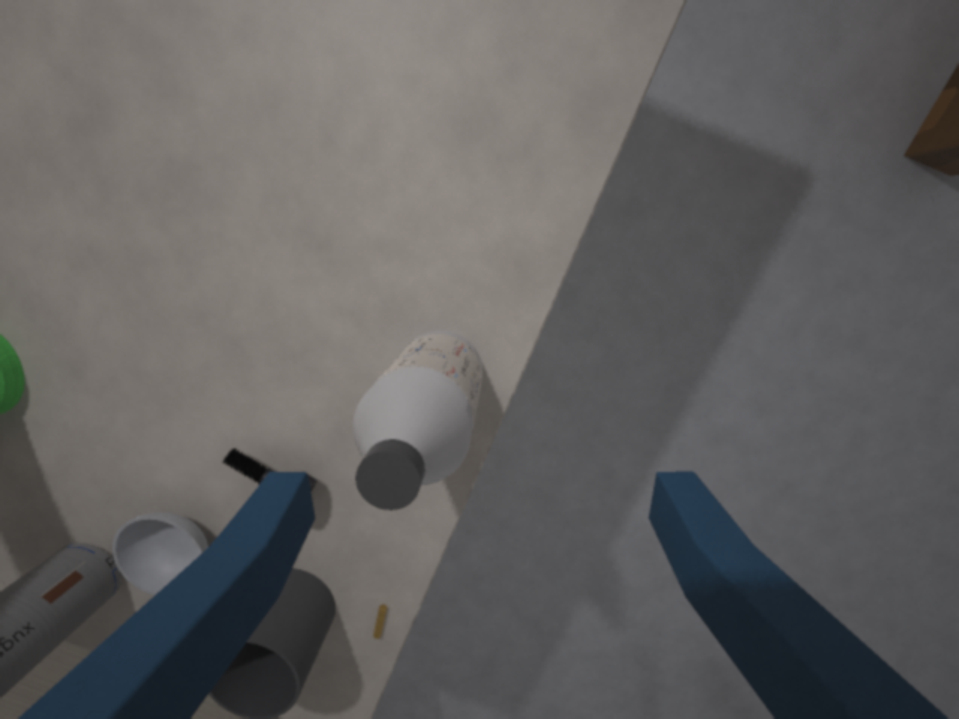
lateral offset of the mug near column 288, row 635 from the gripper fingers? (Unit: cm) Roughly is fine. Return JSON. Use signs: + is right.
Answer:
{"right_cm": -16}
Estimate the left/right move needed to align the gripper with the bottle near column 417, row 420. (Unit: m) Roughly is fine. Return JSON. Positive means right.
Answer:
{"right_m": -0.03}
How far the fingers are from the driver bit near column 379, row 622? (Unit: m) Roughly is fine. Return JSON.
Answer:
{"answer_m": 0.41}
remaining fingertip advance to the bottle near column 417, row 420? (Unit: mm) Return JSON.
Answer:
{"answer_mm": 114}
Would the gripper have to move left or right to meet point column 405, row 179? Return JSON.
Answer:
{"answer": "left"}
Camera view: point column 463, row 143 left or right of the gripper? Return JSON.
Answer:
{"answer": "left"}
